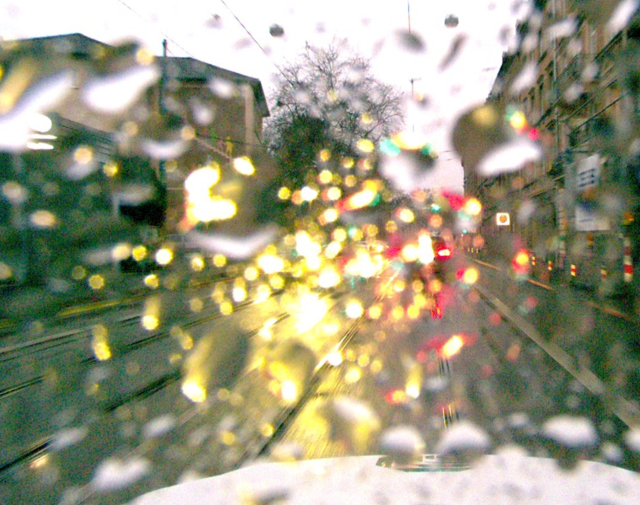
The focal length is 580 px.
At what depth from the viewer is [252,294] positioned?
55.4ft

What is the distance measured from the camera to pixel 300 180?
38465 millimetres

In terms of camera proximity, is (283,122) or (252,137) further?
(252,137)

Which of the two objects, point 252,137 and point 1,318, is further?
point 252,137

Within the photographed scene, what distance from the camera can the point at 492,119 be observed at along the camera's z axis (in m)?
54.5

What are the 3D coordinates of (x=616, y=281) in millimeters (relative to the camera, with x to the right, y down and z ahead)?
(6749, 662, 12166)

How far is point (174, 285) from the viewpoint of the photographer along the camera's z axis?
2097 centimetres

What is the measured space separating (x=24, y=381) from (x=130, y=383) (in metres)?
1.28

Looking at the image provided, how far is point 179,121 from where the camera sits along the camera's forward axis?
4687 centimetres

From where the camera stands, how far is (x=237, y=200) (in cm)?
4715

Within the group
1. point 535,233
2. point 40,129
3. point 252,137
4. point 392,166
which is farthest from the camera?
point 252,137

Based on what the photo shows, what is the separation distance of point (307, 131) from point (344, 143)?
3.36 metres

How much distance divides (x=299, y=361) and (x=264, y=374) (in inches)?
29.3

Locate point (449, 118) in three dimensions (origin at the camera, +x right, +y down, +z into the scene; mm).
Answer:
(6447, -6440, 27219)

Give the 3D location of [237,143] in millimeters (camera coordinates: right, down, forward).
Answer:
(-6089, -8533, 46988)

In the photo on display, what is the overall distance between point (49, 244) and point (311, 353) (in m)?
17.1

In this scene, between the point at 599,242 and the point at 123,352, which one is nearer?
the point at 123,352

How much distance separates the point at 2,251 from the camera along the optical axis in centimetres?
1978

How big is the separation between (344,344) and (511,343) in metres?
2.46

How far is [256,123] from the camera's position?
170 feet

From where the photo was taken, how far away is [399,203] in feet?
92.4

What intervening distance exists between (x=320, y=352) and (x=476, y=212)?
179ft

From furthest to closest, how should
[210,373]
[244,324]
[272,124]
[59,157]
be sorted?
1. [272,124]
2. [59,157]
3. [244,324]
4. [210,373]
